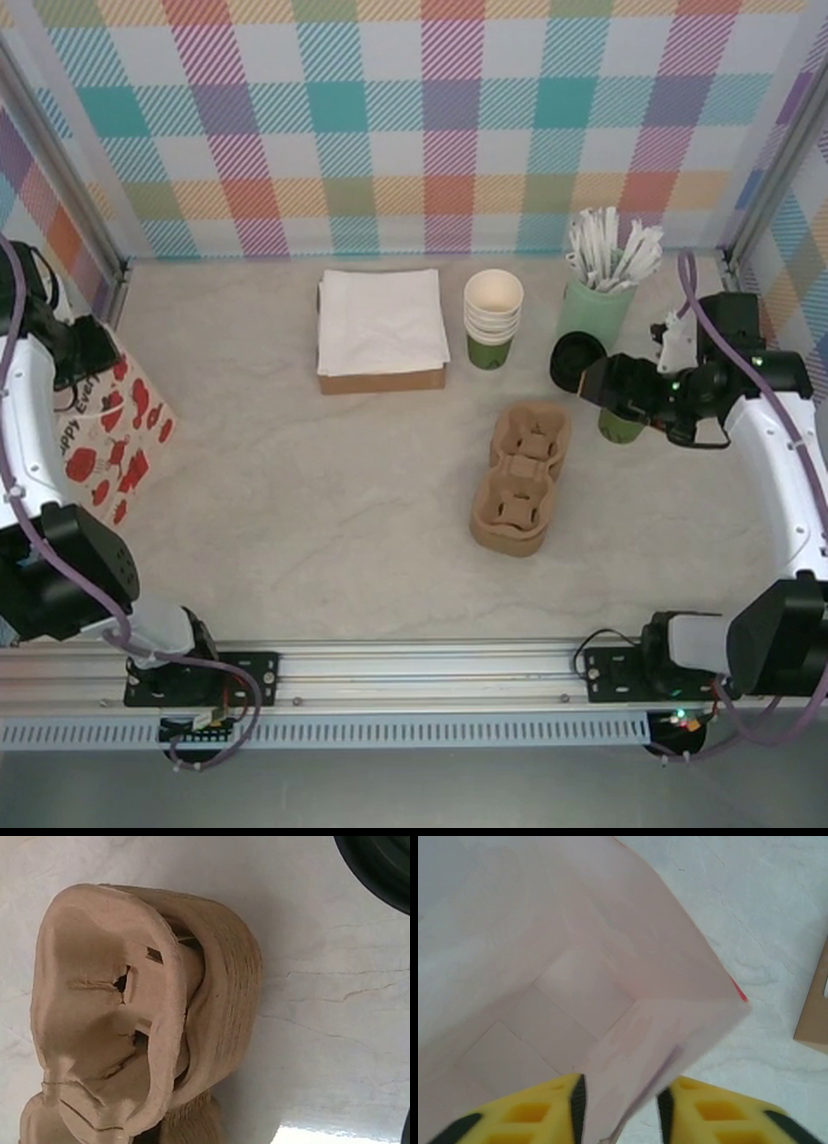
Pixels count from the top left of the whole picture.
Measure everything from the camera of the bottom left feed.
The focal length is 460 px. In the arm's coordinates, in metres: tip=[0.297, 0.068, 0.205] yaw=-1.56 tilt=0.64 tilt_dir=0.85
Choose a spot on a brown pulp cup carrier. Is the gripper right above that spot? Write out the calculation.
Brown pulp cup carrier: at (139, 1057)
Spot straight below the gripper: (341, 998)
Gap right in the picture ≈ -0.087 m
Gap up in the picture ≈ -0.026 m
Picture right, in the arm's axes = (cos(yaw), sin(yaw)) = (cos(-1.56), sin(-1.56)) = (0.011, -1.000)
Picture up, in the arm's axes = (-sin(yaw), cos(yaw)) = (1.000, 0.011)
Move = gap right · picture right + gap up · picture up = -0.087 · (0.011, -1.000) + (-0.026) · (1.000, 0.011) = (-0.027, 0.087) m
Goal = tip + move = (0.297, 0.068) + (-0.027, 0.087) = (0.270, 0.155) m
Distance to move = √((-0.027)² + 0.087²) = 0.091 m
Lined up (within 0.02 m)? 0.091 ≥ 0.02, so no
